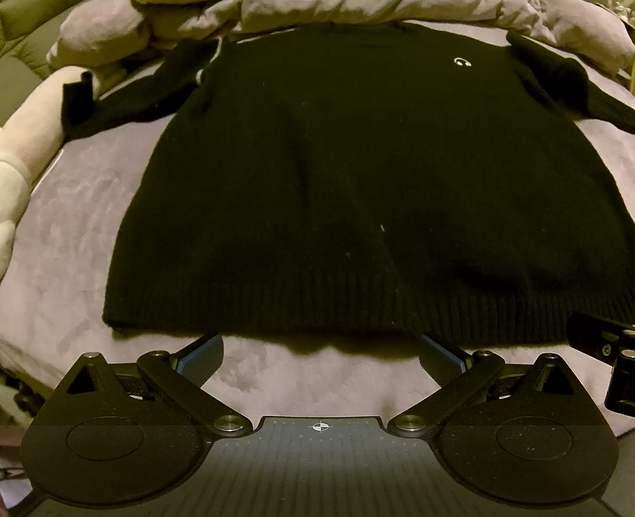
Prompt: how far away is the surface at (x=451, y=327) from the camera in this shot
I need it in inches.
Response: 7.9

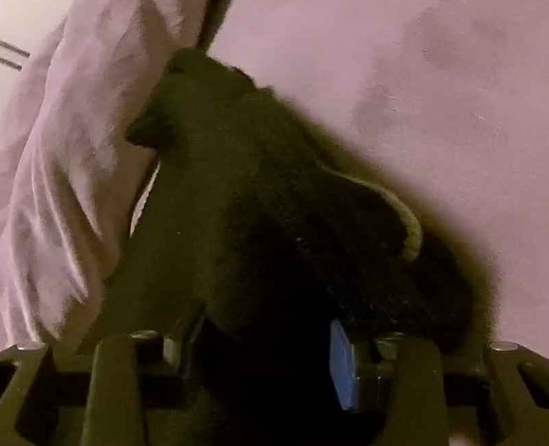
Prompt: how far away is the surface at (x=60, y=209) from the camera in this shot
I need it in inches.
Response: 18.3

